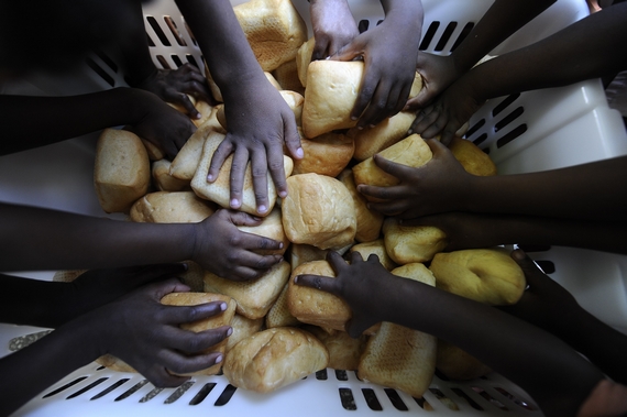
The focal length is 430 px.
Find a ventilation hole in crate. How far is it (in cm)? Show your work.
Location: (65, 386)
Endpoints: (42, 397), (86, 376)
Apparent span = sqrt((86 - 42)^2 + (397 - 376)^2) = 49 px
Actual span: about 5.0 cm
Distance = focal length * actual span / apparent span = 430 * 5.0 / 49 = 43.9 cm
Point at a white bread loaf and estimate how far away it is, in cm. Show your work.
Location: (318, 211)
Endpoints: (287, 178), (349, 243)
Apparent span = sqrt((349 - 287)^2 + (243 - 178)^2) = 90 px
Actual span: about 9.3 cm
Distance = focal length * actual span / apparent span = 430 * 9.3 / 90 = 44.4 cm
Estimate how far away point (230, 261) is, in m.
0.433
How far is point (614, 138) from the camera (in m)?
0.424
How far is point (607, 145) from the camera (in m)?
0.422
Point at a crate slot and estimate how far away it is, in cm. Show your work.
Location: (110, 388)
Endpoints: (89, 399), (128, 379)
Apparent span = sqrt((128 - 89)^2 + (399 - 379)^2) = 44 px
Actual span: about 4.6 cm
Distance = focal length * actual span / apparent span = 430 * 4.6 / 44 = 45.0 cm
